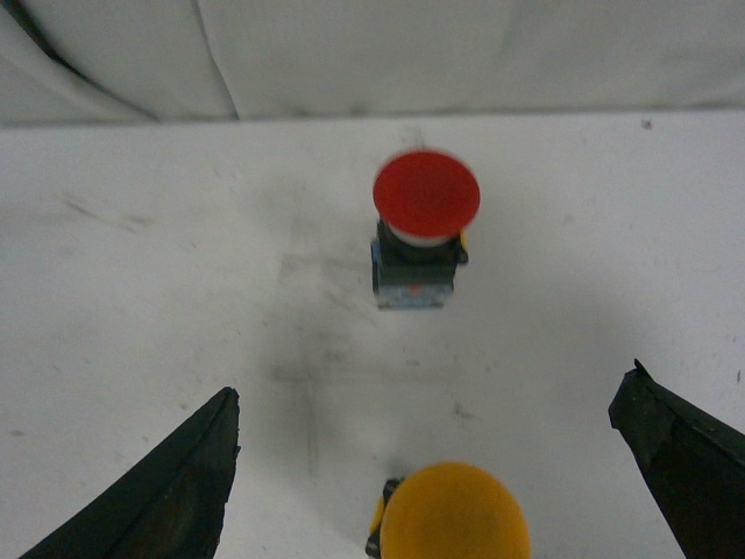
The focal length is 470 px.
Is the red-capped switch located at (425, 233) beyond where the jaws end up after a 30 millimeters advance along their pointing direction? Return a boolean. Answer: True
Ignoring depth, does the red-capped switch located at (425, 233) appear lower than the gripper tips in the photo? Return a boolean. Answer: False
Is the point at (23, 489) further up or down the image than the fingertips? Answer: Down
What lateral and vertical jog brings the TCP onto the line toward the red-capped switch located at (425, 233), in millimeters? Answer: Right: 10 millimeters / up: 6 millimeters
